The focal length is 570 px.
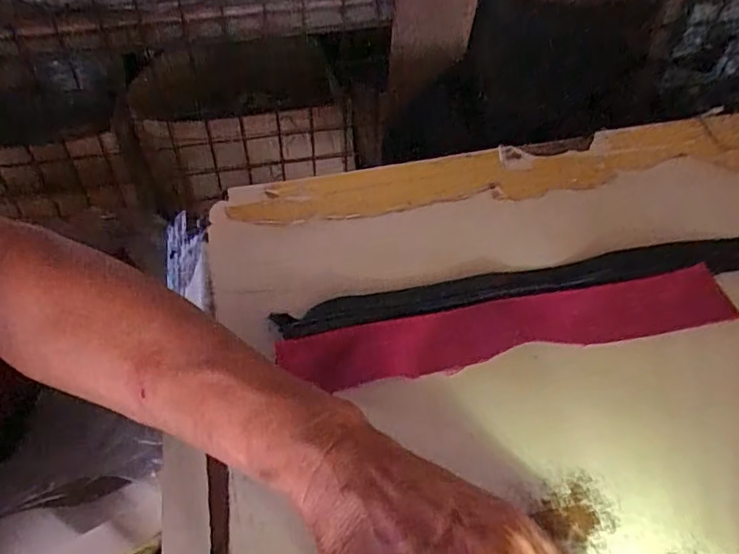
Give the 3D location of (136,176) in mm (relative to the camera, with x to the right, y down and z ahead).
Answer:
(-405, -175, 974)

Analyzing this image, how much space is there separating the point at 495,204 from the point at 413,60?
0.469 m

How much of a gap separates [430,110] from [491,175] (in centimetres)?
63.1

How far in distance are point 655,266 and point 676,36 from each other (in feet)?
2.848

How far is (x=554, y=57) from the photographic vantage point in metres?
1.029

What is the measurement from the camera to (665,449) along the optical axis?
0.983ft

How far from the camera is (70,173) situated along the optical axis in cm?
91.6

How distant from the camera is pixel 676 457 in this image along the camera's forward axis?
297 mm

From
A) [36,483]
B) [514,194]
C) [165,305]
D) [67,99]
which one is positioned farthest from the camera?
[67,99]

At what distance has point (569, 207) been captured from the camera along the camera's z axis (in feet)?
1.396

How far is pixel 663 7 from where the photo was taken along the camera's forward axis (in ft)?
3.264

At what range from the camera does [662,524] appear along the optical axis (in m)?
0.274

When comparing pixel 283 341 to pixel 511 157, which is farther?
pixel 511 157

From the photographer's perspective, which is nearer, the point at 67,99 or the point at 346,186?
the point at 346,186

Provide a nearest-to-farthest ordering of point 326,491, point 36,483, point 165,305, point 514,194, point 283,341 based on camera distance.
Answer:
1. point 326,491
2. point 165,305
3. point 283,341
4. point 514,194
5. point 36,483

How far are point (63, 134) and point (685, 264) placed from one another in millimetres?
892

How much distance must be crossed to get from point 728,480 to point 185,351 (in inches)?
10.76

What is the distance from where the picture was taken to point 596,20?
98.7 cm

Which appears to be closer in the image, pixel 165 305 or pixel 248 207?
pixel 165 305

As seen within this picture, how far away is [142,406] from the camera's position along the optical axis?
0.892 feet

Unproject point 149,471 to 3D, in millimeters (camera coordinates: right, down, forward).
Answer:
(-255, 225, 649)

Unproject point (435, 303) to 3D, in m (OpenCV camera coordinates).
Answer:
(0.040, 0.016, 0.352)

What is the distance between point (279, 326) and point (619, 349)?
0.648ft
